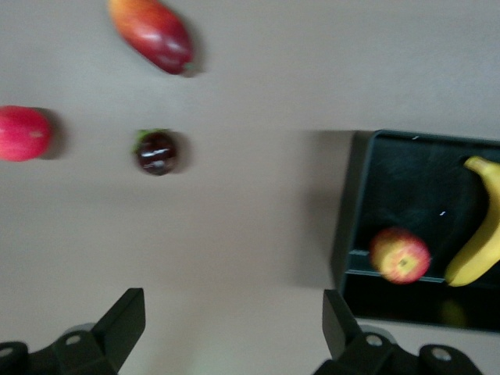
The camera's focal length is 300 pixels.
Does the end effector have to travel left to line up with the apple at (400, 255)? Reply YES or NO.
NO.
Does the end effector have to travel left to line up with the banana at (478, 255)? Reply YES or NO.
NO.
Does the end effector have to travel left to line up with the dark purple round fruit at (157, 148)? Reply YES or NO.
YES.
